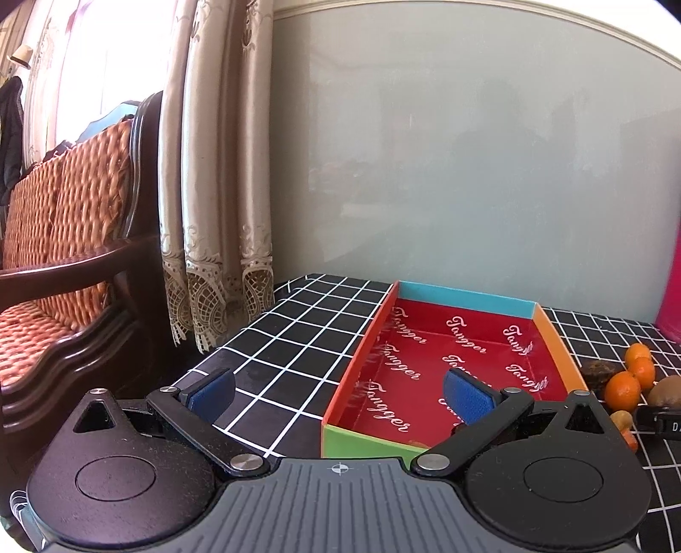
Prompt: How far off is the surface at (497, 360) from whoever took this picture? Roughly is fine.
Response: 30cm

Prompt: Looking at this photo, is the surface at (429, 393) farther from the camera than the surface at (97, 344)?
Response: no

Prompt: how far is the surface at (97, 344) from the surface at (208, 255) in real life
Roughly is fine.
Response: 30cm

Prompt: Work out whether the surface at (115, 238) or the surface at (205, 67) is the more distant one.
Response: the surface at (115, 238)

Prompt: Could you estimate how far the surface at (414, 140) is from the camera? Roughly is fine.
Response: 48cm

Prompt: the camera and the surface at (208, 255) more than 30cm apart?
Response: yes

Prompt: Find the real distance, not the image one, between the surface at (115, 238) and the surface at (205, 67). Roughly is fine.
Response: 39cm

